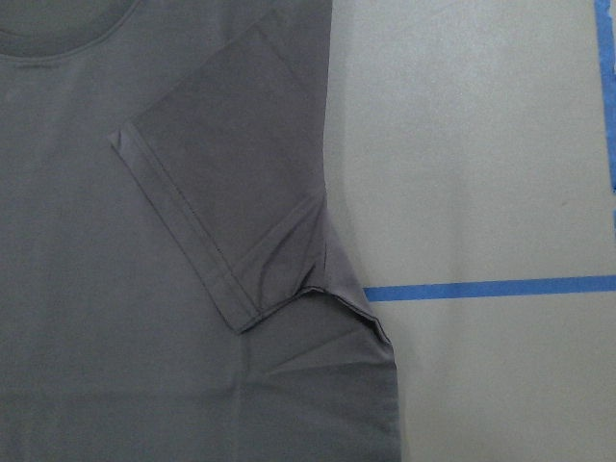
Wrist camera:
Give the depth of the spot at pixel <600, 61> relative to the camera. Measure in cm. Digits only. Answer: 28.5
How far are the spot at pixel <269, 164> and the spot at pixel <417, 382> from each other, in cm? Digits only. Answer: 17.8
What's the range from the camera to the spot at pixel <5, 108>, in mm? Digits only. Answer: 346
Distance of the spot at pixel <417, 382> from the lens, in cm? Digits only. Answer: 29.3
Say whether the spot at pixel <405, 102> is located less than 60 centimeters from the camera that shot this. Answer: Yes.
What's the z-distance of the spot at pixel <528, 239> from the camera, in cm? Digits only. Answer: 28.7
